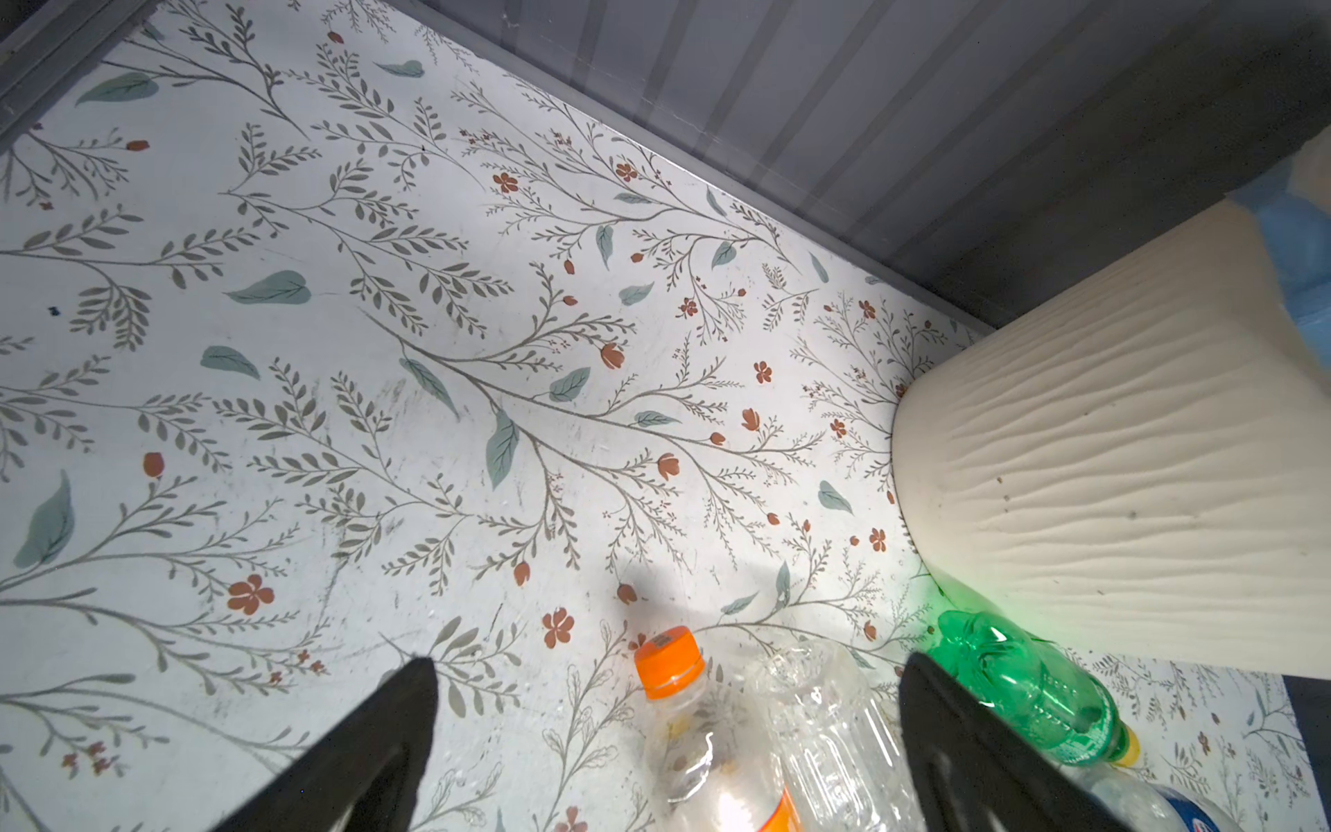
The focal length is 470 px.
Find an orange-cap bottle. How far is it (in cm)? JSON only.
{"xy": [670, 663], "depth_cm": 21.0}
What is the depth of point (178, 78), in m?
0.241
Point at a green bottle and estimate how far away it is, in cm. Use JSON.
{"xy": [1023, 685], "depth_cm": 27.7}
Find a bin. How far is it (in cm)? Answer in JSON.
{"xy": [1117, 469], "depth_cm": 23.7}
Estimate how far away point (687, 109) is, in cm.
38.7
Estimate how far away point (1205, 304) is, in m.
0.214
